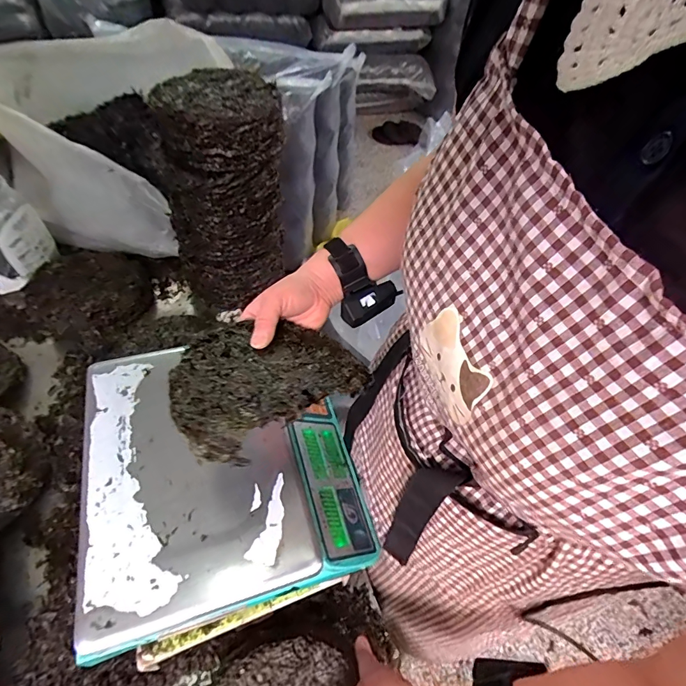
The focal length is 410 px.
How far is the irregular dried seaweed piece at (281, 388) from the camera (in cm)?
41.1
